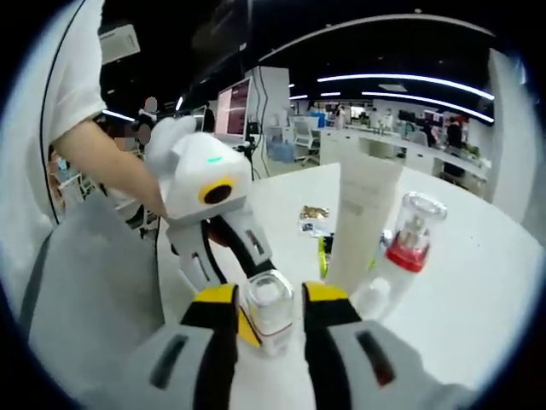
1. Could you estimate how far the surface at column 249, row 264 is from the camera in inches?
6.2 in
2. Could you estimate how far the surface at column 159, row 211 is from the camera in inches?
6.3 in
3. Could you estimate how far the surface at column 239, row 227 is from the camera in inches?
6.6 in
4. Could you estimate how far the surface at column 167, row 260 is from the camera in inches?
11.2 in
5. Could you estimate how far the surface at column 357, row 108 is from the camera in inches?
171.8 in
